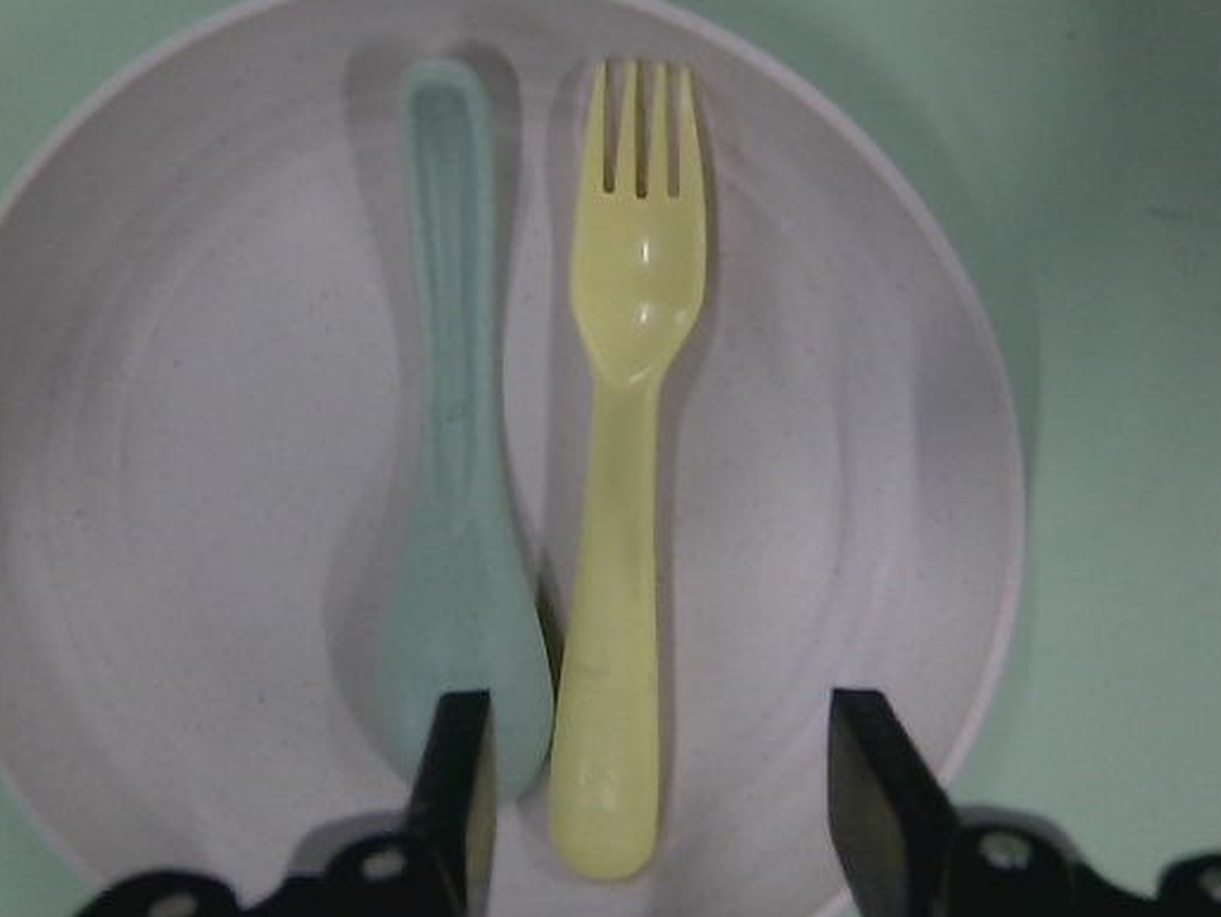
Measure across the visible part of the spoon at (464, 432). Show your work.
Real span ≈ 12.1 cm
Edges: (464, 65), (464, 690)
Span in the image = 690 - 65 = 625 px
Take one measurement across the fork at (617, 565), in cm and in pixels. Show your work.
Real span ≈ 15.9 cm
Edges: (597, 877), (651, 67)
Span in the image = √((651 - 597)² + (877 - 67)²) = 812 px
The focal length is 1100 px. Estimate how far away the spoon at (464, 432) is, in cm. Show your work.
Depth = focal length · real span / span in the image = 1100 · 12.1 / 625 = 21.3 cm
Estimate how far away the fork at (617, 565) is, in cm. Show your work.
Depth = focal length · real span / span in the image = 1100 · 15.9 / 812 = 21.5 cm
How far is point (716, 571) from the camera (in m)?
0.22
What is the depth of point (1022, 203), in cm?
21.2
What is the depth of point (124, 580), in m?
0.22
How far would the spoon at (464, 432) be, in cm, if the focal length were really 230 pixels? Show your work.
Depth = focal length · real span / span in the image = 230 · 12.1 / 625 = 4.5 cm
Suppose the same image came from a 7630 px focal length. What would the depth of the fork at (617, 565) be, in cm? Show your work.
Depth = focal length · real span / span in the image = 7630 · 15.9 / 812 = 149.4 cm
